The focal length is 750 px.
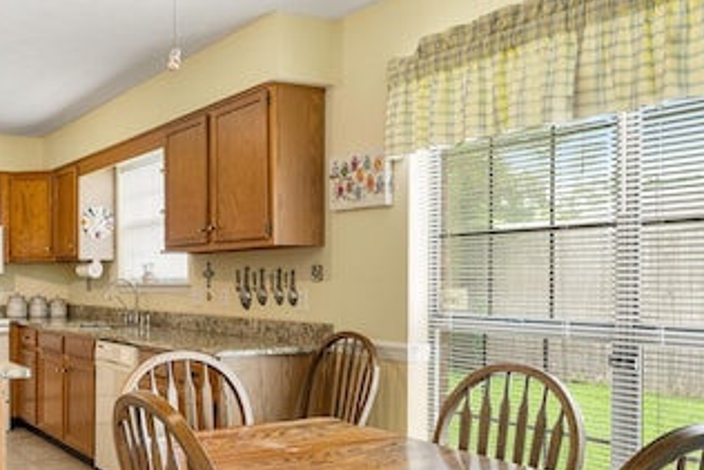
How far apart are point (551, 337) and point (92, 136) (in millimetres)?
3870

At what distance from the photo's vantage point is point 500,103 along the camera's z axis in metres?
2.83

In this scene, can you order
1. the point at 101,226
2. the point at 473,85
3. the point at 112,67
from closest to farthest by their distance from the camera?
1. the point at 473,85
2. the point at 112,67
3. the point at 101,226

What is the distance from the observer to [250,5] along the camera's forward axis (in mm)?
3491

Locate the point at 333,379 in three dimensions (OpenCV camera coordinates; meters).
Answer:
(-0.09, 0.67, 3.43)

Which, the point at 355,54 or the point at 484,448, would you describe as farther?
the point at 355,54

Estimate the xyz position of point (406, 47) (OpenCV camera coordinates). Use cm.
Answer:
(22, -79, 332)

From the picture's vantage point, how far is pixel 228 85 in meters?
3.88

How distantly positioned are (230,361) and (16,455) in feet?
7.77

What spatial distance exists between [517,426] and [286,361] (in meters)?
1.66

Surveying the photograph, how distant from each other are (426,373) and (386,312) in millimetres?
312

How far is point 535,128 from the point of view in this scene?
2.79m

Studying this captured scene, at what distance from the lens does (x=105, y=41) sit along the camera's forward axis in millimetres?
3918

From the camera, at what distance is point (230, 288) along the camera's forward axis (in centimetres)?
433

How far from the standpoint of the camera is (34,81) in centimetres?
460

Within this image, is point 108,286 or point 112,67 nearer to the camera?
point 112,67

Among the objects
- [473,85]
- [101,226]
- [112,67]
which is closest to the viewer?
[473,85]

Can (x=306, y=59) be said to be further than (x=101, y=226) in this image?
No

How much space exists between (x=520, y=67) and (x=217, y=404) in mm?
1575

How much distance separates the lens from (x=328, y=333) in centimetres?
364

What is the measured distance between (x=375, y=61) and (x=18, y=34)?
6.02 ft

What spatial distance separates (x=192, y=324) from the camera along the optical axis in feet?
15.3

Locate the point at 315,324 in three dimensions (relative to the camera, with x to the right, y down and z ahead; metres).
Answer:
(-0.19, 0.44, 3.72)
